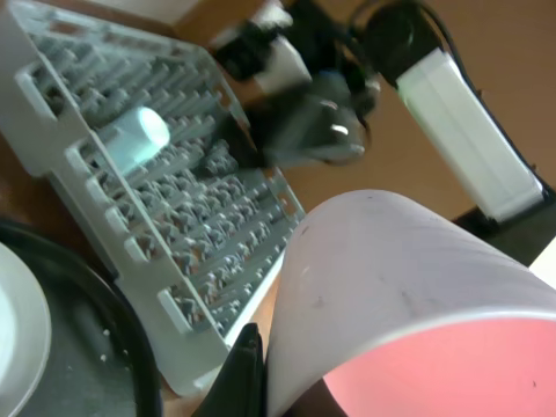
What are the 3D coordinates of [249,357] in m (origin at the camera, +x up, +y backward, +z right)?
(-0.029, -0.074, -0.006)

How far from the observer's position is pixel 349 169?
3.029 feet

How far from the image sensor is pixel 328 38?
1.241 feet

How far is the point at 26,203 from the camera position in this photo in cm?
41.1

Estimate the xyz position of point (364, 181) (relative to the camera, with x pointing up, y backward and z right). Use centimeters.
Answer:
(6.6, -92.1, 21.0)

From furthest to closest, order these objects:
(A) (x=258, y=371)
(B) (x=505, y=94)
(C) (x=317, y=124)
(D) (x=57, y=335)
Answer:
(B) (x=505, y=94) > (D) (x=57, y=335) > (C) (x=317, y=124) > (A) (x=258, y=371)

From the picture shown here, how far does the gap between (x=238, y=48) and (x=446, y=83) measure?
19.9 cm

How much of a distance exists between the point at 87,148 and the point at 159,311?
0.660 feet

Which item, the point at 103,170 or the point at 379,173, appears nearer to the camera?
the point at 103,170

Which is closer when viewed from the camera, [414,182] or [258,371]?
[258,371]

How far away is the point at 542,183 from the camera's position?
37.8cm

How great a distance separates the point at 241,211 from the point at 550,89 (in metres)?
0.678

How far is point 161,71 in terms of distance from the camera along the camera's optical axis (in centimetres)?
67.6

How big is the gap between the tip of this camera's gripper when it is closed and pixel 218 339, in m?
0.357

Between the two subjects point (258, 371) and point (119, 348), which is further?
point (119, 348)

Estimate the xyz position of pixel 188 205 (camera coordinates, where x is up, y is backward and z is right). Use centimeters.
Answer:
(0.5, -64.1, -15.3)

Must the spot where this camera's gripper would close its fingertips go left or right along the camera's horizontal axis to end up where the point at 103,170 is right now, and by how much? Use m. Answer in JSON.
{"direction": "left", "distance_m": 0.193}

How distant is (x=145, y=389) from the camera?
41.9cm

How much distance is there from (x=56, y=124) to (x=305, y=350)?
44.0 centimetres

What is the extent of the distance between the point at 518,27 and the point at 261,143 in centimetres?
68.8

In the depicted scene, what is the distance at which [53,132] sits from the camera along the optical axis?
41.2cm

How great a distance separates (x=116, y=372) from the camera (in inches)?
15.98

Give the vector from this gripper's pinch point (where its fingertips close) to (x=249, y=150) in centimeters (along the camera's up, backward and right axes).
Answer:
(9.2, -27.9, -2.6)

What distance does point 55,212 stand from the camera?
0.436 meters

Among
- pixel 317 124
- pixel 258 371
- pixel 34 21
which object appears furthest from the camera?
pixel 34 21

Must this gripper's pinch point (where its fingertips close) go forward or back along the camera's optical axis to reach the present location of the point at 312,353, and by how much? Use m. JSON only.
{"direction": "back", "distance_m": 0.030}

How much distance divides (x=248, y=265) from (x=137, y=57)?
1.344 ft
